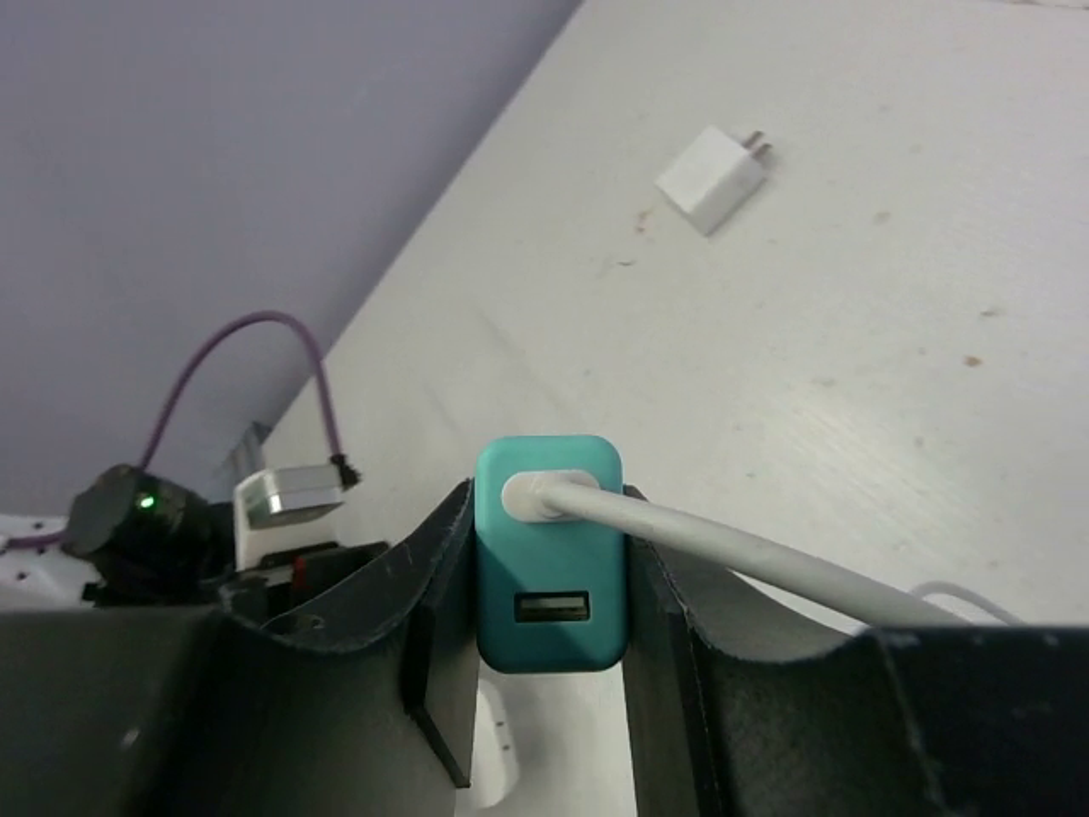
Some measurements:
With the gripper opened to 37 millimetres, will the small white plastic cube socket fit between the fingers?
no
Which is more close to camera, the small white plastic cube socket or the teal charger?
the teal charger
